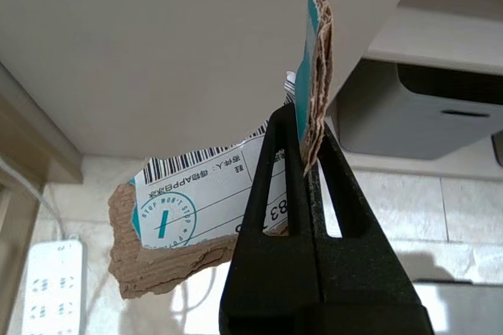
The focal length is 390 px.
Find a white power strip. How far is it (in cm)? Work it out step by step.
Pixel: (53, 303)
Edges: (25, 286), (83, 290)
Size in pixels = √((83 - 25)² + (290 - 286)²) = 58 px
Physical size ≈ 10.0 cm
Depth = focal length · physical size / size in pixels = 390 · 10.0 / 58 = 67.2 cm
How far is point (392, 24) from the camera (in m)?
0.45
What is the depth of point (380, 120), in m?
0.65
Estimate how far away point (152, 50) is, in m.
0.42
